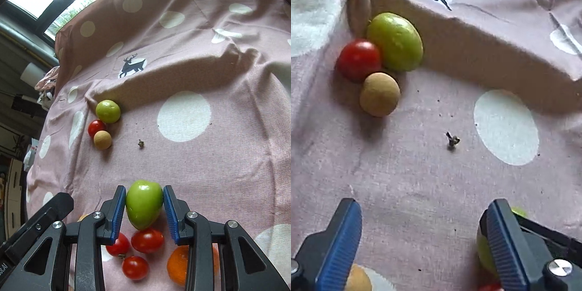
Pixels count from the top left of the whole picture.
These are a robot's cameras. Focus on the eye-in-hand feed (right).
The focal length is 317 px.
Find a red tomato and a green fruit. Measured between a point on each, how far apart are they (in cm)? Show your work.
Red tomato: pixel (359, 60), depth ≈ 19.3 cm
Green fruit: pixel (396, 41), depth ≈ 20.7 cm
Difference across the image ≈ 2.7 cm
Depth difference = 20.7 − 19.3 = 1.4 cm
Straight-line distance = √(difference across the image² + depth difference²) = √(2.7² + 1.4²) = 3.0 cm
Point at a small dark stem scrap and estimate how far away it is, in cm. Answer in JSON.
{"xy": [454, 141], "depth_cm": 21.6}
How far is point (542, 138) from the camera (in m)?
0.267
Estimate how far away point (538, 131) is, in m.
0.269
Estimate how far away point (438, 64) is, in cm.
24.8
